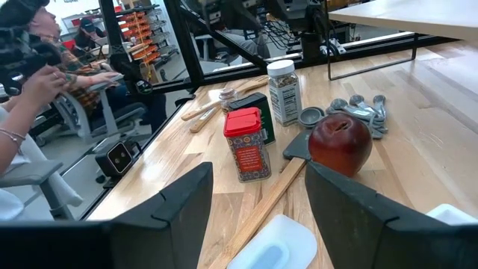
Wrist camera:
remaining fingertip advance to the tins at (246, 142) ... 182 mm
